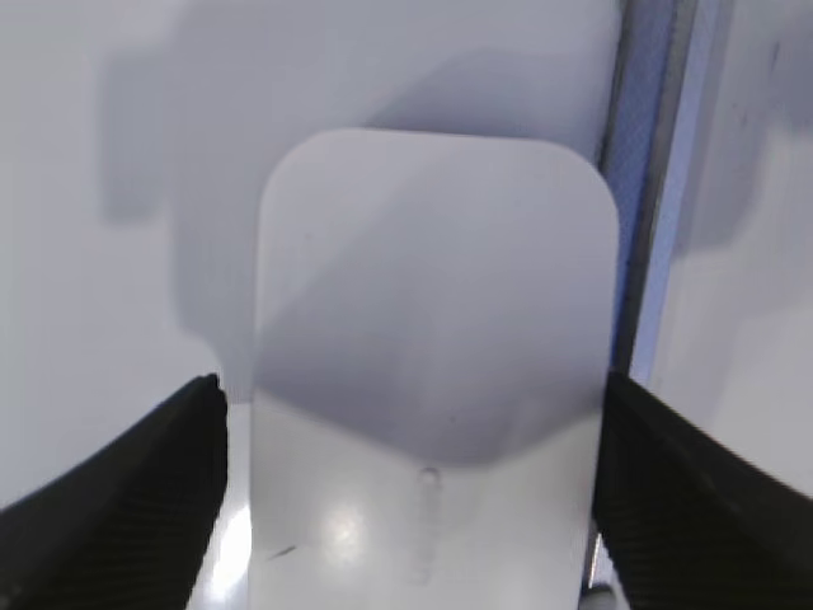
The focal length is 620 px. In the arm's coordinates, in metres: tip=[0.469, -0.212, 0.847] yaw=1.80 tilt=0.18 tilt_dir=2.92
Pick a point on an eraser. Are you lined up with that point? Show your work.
Eraser: pixel (432, 369)
Going straight down, the gripper lands at: (403, 412)
Error right in the picture ≈ 0.004 m
Error up in the picture ≈ 0.012 m
Picture right, in the arm's axes = (cos(yaw), sin(yaw)) = (cos(1.80), sin(1.80)) = (-0.227, 0.974)
Picture up, in the arm's axes = (-sin(yaw), cos(yaw)) = (-0.974, -0.227)
Move = error right × picture right + error up × picture up = 0.004 × (-0.227, 0.974) + 0.012 × (-0.974, -0.227) = (-0.013, 0.001) m
Goal = tip + move = (0.469, -0.212) + (-0.013, 0.001) = (0.456, -0.211) m
Length of the move = √((-0.013)² + 0.001²) = 0.013 m
Lined up (within 0.02 m)? 0.013 < 0.02, so yes
